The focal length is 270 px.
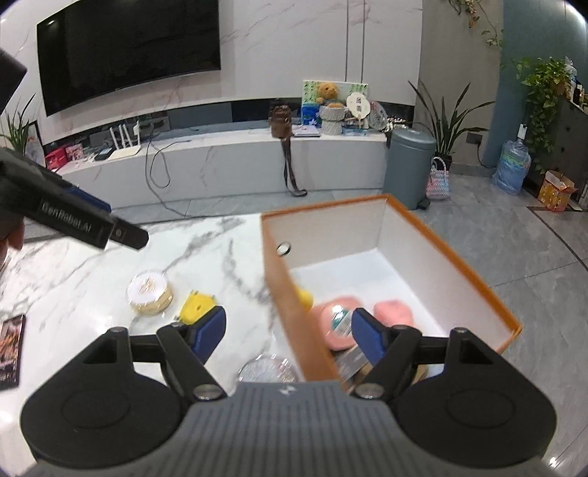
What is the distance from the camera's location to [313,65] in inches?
52.31

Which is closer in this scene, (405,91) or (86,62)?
(86,62)

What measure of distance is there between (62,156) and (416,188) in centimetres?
228.5

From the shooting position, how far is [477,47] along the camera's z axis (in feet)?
3.92

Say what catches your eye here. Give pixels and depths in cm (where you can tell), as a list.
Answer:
- dark packet (11, 349)
- round cream tin (150, 292): 37.9 cm

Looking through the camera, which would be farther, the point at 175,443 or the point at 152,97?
the point at 152,97

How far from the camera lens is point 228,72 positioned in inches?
51.16

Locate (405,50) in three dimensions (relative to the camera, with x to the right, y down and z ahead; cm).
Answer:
(71.5, -120.5, 126.8)

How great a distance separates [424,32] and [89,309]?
6.706ft

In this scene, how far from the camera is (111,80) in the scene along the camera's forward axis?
110.6 cm

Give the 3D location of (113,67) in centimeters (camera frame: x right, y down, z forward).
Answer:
(-98.2, -100.2, 105.8)

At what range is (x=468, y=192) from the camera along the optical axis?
1622 mm

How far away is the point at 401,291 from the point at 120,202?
1604 mm

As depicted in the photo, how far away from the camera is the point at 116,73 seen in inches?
42.79

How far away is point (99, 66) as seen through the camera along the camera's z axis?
1.03 m

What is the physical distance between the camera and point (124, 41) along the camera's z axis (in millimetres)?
974

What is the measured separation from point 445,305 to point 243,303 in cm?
29.5

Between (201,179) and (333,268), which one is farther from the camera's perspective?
(201,179)
